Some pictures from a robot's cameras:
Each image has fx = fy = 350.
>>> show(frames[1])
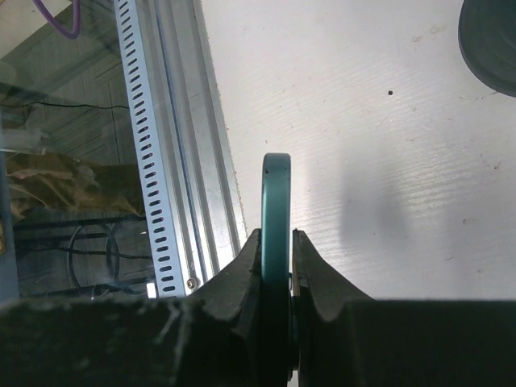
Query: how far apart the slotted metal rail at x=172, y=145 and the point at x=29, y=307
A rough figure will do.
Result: 370 mm.
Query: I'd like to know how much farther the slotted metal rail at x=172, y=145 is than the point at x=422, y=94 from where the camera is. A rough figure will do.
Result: 133 mm.
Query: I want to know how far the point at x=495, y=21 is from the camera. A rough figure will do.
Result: 222 mm.
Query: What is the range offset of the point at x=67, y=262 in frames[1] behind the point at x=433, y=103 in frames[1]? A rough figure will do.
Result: 1223 mm.
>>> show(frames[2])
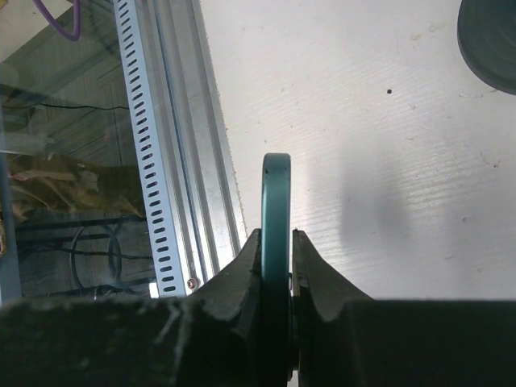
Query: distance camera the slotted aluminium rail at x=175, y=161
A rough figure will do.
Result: 390 mm.
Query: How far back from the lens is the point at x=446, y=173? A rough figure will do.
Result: 248 mm.
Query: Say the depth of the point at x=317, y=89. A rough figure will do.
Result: 304 mm.
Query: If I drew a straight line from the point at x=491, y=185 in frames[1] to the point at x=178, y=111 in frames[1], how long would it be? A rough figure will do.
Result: 310 mm.
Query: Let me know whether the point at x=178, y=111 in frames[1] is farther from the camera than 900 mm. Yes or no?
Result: No.
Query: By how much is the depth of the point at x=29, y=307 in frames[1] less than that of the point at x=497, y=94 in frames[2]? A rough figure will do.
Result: 197 mm.
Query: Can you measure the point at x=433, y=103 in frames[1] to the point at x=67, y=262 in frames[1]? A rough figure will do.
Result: 1566 mm.
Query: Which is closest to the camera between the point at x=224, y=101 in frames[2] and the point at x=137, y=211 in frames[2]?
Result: The point at x=224, y=101 in frames[2].
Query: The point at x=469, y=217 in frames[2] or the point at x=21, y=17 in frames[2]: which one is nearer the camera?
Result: The point at x=469, y=217 in frames[2].
